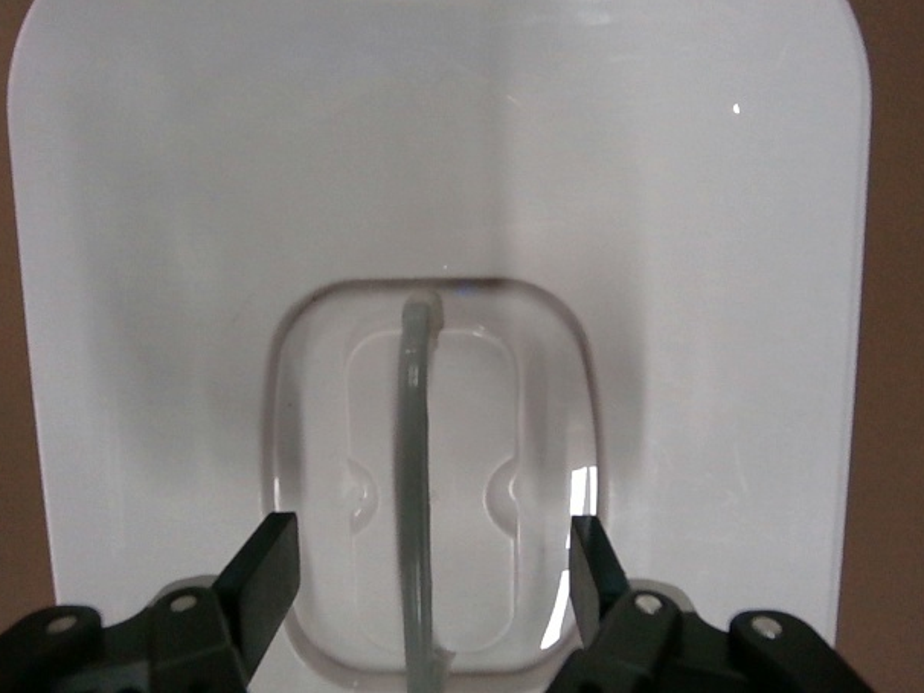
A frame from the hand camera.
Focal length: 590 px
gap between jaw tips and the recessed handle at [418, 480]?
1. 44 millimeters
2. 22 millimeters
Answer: 2
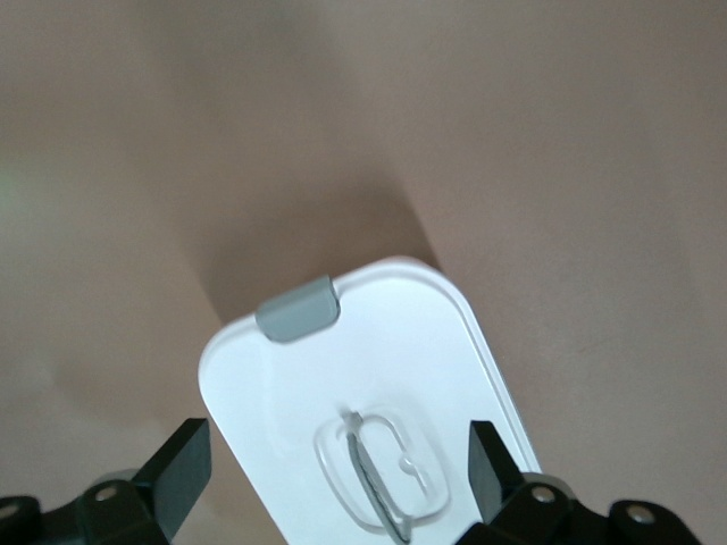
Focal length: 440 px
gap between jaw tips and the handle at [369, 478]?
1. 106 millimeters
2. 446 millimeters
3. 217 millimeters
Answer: 3
